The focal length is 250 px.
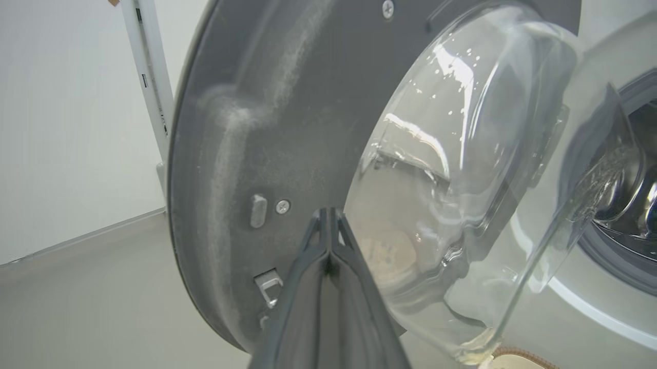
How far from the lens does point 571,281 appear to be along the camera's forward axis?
0.394m

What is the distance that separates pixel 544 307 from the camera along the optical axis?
42.1 cm

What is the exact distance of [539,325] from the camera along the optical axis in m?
0.437

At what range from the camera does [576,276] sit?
15.34 inches

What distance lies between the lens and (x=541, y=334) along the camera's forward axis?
0.439m

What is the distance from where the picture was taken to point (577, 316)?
15.29 inches

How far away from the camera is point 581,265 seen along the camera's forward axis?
380 millimetres

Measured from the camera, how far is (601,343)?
0.372m
